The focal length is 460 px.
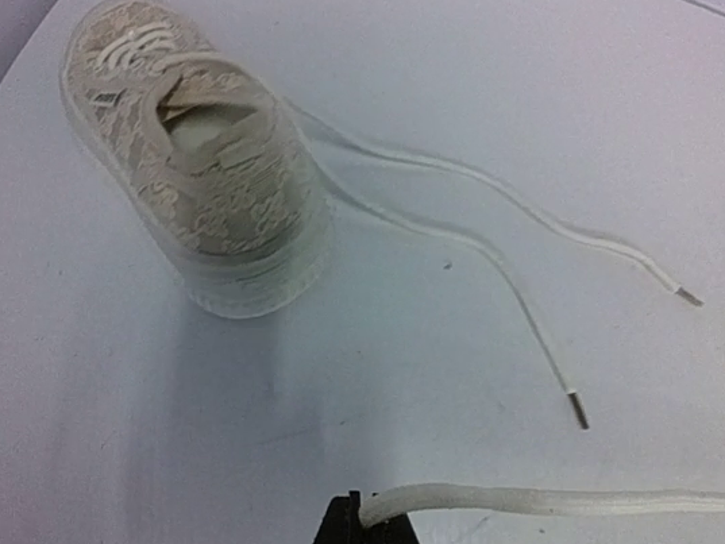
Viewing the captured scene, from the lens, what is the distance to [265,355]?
7.78 inches

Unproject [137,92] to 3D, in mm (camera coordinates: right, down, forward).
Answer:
(-99, -78, 174)

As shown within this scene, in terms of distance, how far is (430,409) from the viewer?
7.48 inches

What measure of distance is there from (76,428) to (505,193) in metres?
0.250

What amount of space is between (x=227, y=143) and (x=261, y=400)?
108mm

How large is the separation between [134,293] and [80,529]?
11.7cm

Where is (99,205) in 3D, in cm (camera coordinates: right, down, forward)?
(-14.8, -3.8, 22.9)

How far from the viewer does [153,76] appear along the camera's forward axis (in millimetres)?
181

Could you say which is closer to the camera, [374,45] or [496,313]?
[496,313]

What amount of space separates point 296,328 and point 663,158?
0.267 metres

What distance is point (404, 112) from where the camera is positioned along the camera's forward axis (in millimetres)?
265

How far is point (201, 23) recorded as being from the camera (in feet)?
0.998

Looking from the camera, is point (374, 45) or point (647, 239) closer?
point (647, 239)

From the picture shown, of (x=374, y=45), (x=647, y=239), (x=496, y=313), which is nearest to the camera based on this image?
(x=496, y=313)

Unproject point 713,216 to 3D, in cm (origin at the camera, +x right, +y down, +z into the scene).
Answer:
(23.6, -3.8, 24.6)

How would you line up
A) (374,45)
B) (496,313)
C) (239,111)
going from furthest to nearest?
(374,45) > (496,313) > (239,111)

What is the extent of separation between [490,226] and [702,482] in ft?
0.590

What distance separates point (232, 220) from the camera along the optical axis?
15.4 centimetres

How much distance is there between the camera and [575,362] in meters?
0.201

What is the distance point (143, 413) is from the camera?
0.183 metres

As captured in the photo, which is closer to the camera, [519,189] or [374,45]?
[519,189]

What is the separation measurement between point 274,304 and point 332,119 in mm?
123

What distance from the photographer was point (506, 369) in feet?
0.653
